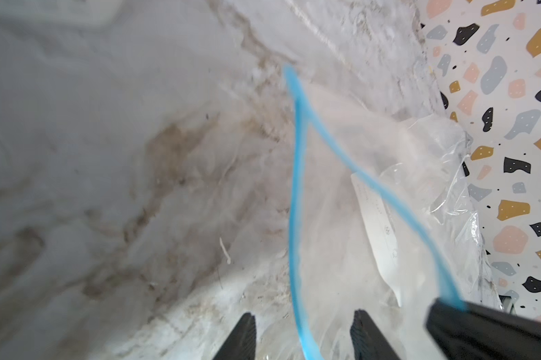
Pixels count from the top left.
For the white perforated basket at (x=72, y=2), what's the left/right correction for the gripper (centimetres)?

Probably 12.9 cm to the left.

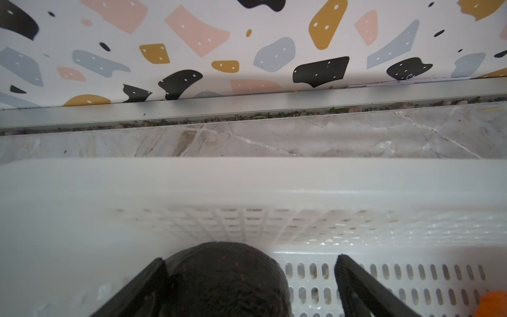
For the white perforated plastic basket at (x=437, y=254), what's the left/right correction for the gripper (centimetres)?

Probably 15.6 cm to the right.

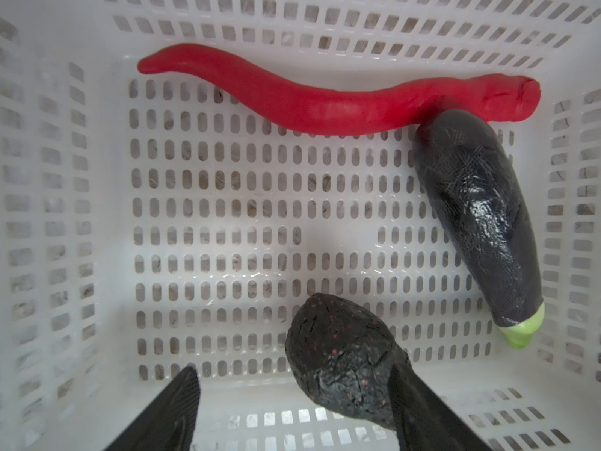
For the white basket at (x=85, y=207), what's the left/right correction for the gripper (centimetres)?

Probably 9.9 cm to the left.

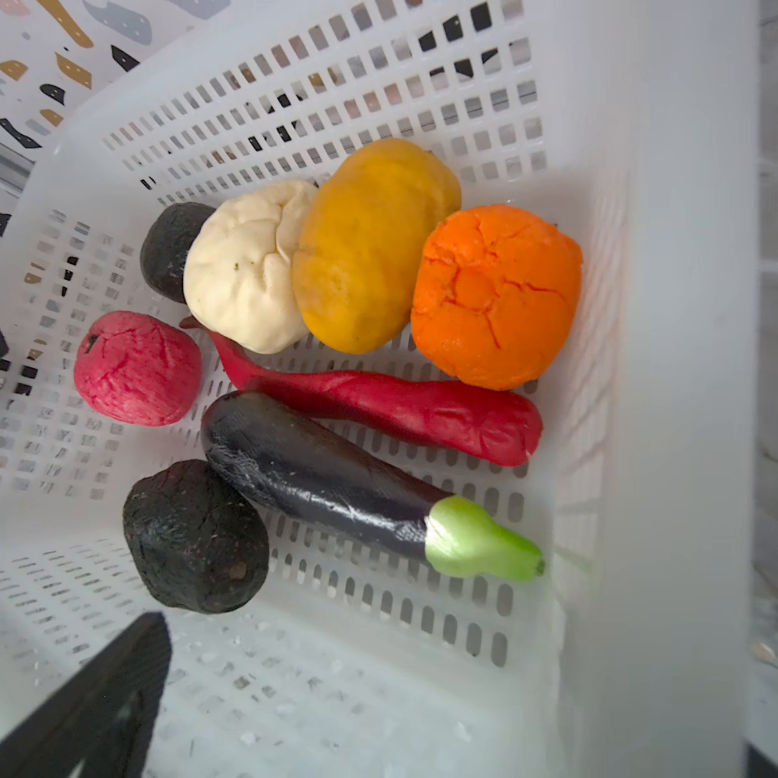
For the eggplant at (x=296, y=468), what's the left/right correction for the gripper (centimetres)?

Probably 2.7 cm to the left.

